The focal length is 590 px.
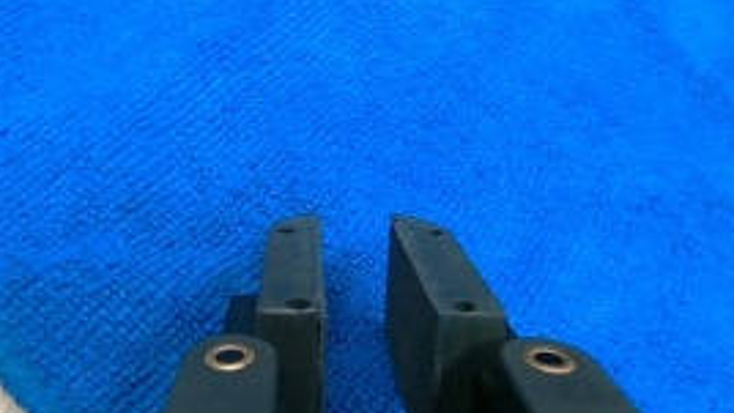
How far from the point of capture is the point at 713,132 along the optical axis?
0.220 m

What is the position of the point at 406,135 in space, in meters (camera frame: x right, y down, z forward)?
(0.010, -0.020, 0.168)

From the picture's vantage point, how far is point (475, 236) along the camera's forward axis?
157 millimetres

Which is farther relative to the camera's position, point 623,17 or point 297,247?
point 623,17

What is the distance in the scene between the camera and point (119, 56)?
5.34 inches

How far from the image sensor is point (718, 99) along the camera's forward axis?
9.05 inches

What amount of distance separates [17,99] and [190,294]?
56mm

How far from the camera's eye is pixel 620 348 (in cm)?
15.2

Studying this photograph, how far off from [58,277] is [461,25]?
14.7cm

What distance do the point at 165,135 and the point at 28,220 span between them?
1.46 inches

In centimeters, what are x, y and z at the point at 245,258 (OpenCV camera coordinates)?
(-2.5, 1.1, 11.9)

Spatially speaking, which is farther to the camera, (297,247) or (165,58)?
(165,58)

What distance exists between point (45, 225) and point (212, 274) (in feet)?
0.104

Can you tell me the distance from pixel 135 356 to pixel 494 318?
59 mm

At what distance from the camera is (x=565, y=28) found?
21.8cm

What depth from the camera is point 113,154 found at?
0.118 m

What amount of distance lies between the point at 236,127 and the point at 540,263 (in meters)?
0.086

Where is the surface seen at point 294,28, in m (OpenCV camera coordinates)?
(-0.021, -0.050, 0.169)

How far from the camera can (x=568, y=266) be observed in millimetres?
166

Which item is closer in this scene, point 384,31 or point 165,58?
point 165,58

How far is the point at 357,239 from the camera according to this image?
0.138 m

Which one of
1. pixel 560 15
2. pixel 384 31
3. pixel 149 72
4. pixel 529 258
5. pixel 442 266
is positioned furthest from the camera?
pixel 560 15

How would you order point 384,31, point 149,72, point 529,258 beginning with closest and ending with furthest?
point 149,72
point 529,258
point 384,31
